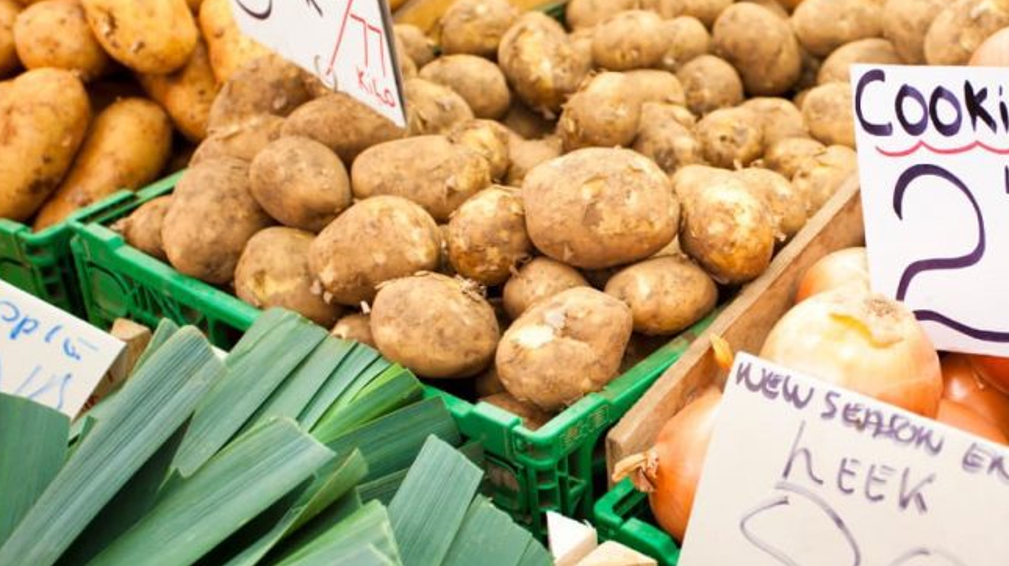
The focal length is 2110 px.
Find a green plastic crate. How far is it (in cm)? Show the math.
Pixel: (484, 427)
Opposite edges: (74, 254), (599, 466)
Size in the image = sqrt((599 - 74)^2 + (466 - 254)^2) = 566 px
Real size: about 33.7 cm
Distance = focal length * real size / size in the image = 2110 * 33.7 / 566 = 125.6 cm
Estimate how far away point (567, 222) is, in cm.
132.1
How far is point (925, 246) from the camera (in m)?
1.172
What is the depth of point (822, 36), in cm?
162.7
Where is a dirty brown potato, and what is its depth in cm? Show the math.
Pixel: (598, 208)
Opposite edges: (526, 207), (676, 210)
Size in the image = sqrt((676 - 526)^2 + (210 - 207)^2) = 150 px
Real size: about 9.4 cm
Distance = focal length * real size / size in the image = 2110 * 9.4 / 150 = 132.2 cm
